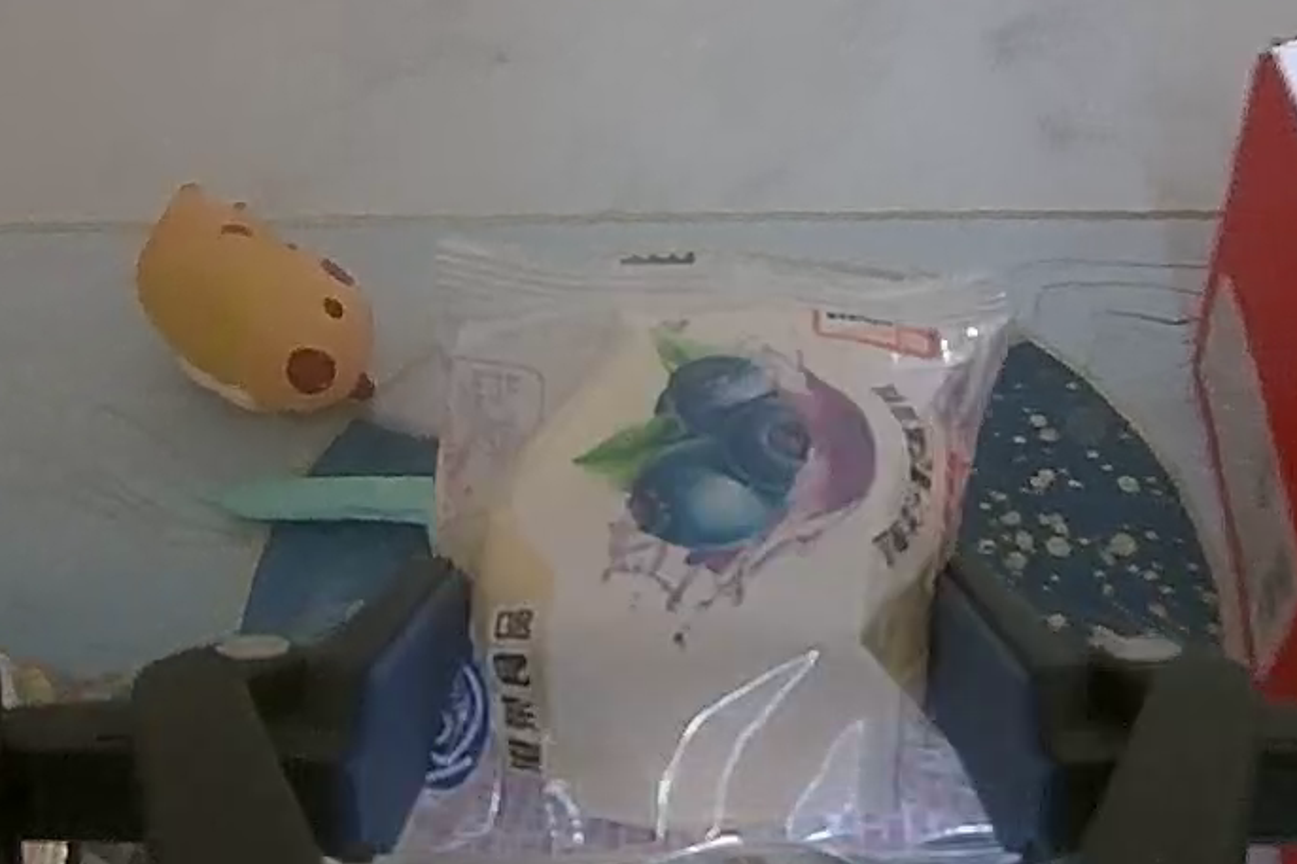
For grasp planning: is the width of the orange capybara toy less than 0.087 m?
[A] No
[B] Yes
B
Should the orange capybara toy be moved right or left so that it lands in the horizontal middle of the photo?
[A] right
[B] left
A
